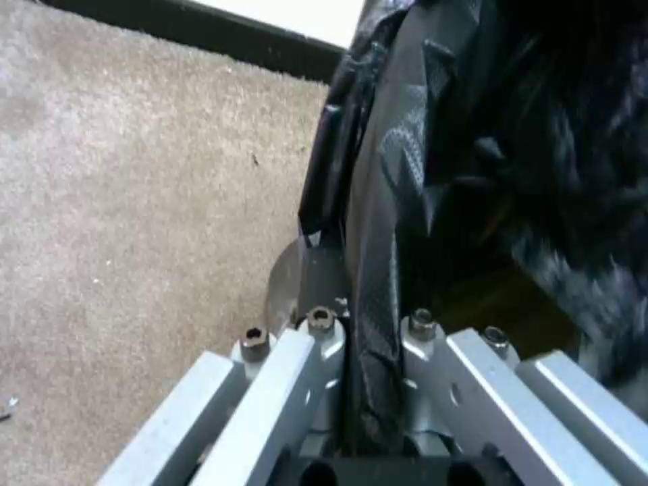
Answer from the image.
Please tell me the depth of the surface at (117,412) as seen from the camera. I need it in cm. 31.0 cm
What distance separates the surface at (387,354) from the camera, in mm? 104 mm
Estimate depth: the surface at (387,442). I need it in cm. 10.0 cm
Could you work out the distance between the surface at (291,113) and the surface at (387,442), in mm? 453 mm
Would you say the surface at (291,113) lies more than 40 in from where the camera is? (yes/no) no
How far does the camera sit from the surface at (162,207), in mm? 392 mm
